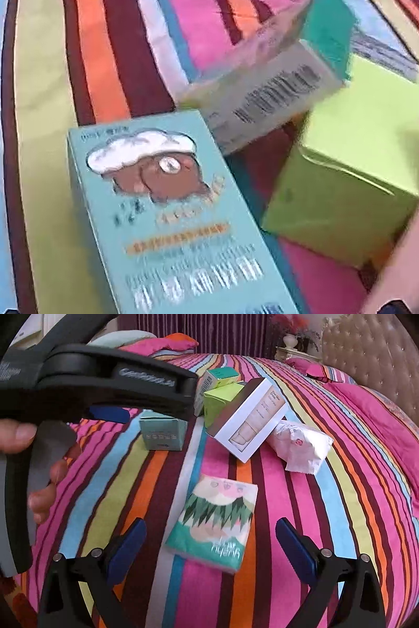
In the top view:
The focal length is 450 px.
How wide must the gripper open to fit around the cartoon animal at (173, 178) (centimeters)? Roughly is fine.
3 cm
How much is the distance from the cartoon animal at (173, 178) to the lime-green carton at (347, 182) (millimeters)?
61 mm
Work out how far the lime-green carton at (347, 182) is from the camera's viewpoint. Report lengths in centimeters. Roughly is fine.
15 cm
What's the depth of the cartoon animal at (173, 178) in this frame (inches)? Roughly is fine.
5 in
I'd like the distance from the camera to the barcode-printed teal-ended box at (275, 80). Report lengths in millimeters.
149 mm
